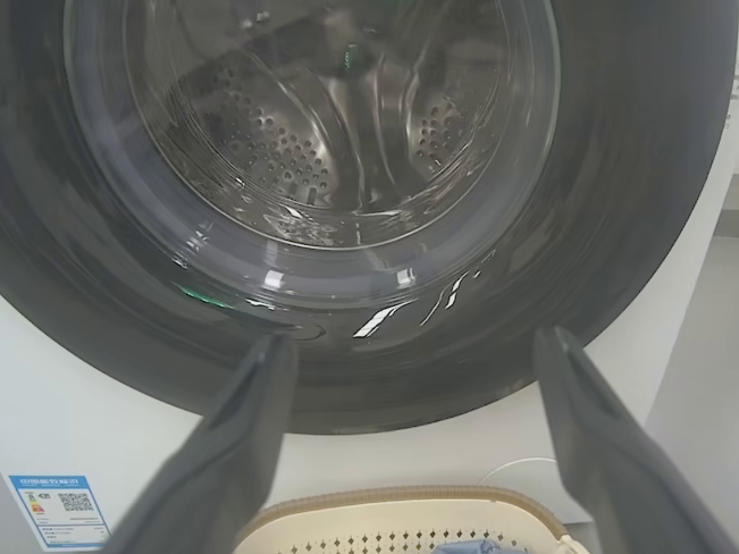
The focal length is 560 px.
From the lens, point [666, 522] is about 61 mm away.
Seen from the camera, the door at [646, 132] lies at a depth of 324 mm.
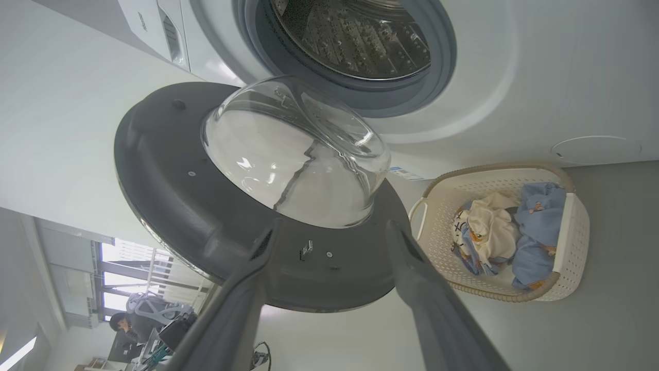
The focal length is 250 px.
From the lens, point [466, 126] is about 432 mm away.
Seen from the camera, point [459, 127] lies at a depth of 449 mm.
